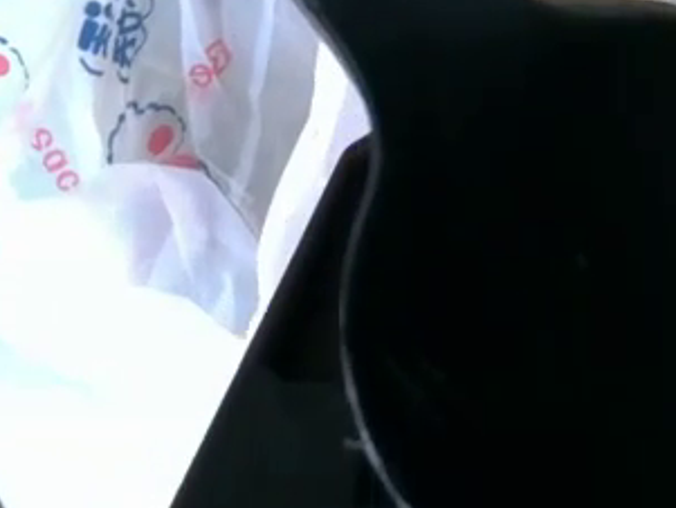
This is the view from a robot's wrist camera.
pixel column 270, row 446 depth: 8 centimetres.
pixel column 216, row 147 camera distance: 36 centimetres.
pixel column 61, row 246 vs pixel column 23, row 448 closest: Pixel column 61, row 246.
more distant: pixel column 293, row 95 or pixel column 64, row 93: Pixel column 64, row 93.
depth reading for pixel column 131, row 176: 36 centimetres.
